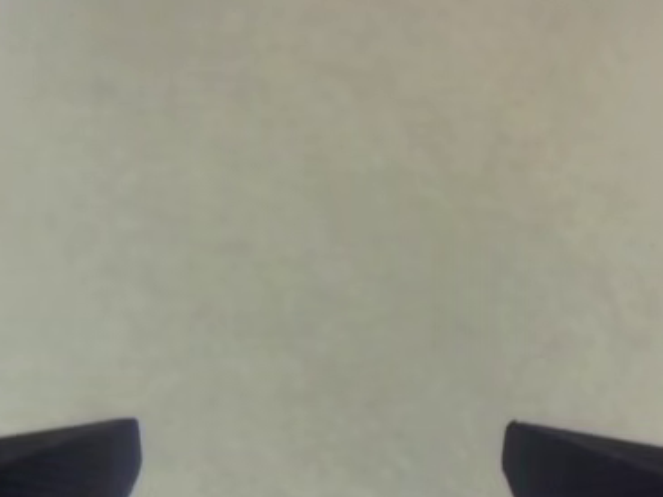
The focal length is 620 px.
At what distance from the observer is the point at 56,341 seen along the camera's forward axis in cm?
19.9

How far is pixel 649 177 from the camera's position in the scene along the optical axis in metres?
0.280

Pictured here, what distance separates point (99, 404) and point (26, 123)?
12.0cm

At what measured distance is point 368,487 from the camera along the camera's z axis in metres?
0.199

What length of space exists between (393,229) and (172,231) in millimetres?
84

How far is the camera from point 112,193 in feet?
0.736

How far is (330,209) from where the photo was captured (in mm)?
238

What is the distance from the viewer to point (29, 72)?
0.239 m

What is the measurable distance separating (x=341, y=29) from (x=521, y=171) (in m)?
0.105

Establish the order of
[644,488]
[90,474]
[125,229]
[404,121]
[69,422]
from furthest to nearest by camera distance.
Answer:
[404,121]
[125,229]
[69,422]
[90,474]
[644,488]

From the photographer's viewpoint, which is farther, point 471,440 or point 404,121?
point 404,121

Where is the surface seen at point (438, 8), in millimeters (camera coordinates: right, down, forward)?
(54, -122, 296)

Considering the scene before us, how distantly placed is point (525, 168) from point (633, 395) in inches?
4.29

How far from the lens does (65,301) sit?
20.5 cm

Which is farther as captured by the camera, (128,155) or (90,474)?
(128,155)

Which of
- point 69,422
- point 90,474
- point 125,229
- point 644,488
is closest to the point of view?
point 644,488

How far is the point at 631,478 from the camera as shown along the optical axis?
0.223 ft

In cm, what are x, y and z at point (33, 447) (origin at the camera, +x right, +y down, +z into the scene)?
(-4.0, 2.6, 7.4)

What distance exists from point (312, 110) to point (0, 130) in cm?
13.0

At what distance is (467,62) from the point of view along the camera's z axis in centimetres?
28.5

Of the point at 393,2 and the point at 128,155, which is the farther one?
the point at 393,2

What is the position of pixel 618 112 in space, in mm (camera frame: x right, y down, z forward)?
(149, -72, 294)

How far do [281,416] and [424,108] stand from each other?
5.75 inches
